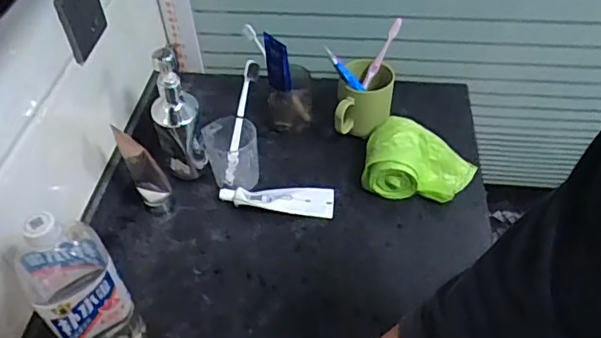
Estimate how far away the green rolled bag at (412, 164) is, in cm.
76.1
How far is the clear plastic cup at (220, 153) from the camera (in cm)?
77.2
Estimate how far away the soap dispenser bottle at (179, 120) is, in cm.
74.4
